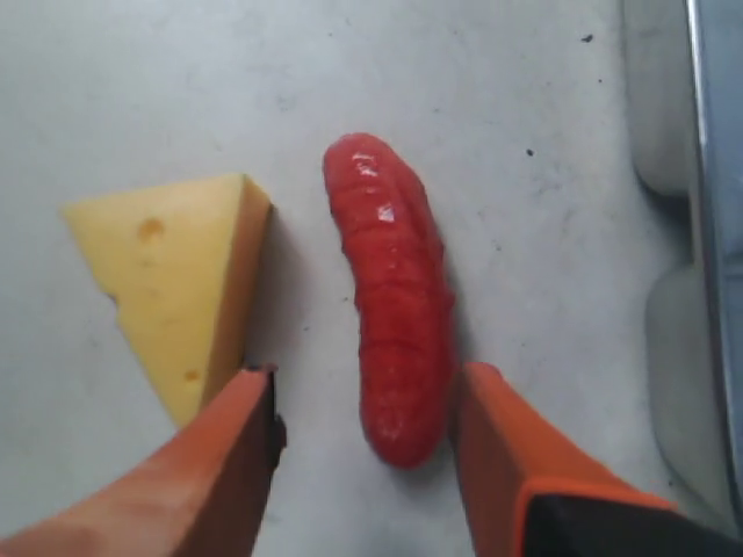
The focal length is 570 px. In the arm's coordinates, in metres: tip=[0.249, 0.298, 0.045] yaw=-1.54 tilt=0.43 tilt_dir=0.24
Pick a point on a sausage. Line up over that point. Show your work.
Sausage: at (389, 313)
Going straight down, the gripper lands at: (376, 382)
Error right in the image ≈ 0.004 m
Error up in the image ≈ 0.018 m
Image right, in the arm's axes = (cos(yaw), sin(yaw)) = (cos(-1.54), sin(-1.54)) = (0.031, -1.000)
Image up, in the arm's axes = (-sin(yaw), cos(yaw)) = (1.000, 0.031)
Move = error right * image right + error up * image up = 0.004 * (0.031, -1.000) + 0.018 * (1.000, 0.031) = (0.018, -0.003) m
Goal = tip + move = (0.249, 0.298) + (0.018, -0.003) = (0.267, 0.295) m
Distance to move = sqrt(0.018^2 + (-0.003)^2) = 0.018 m
Lined up before the move (within 0.02 m)? 0.018 < 0.02, so yes
